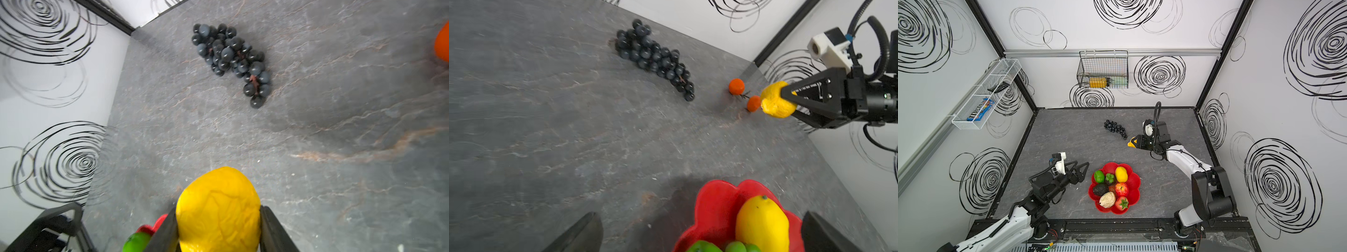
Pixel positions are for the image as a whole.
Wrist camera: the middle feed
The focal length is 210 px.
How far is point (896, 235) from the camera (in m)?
0.581
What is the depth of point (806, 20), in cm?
83.2
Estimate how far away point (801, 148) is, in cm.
61.6
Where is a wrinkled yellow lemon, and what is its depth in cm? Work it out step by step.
Pixel: (777, 100)
Opposite edges: (770, 85), (784, 118)
Span in pixels = sqrt((784 - 770)^2 + (118 - 85)^2) = 36 px
Real span ≈ 5.2 cm
Depth = focal length * real span / span in pixels = 210 * 5.2 / 36 = 30.3 cm
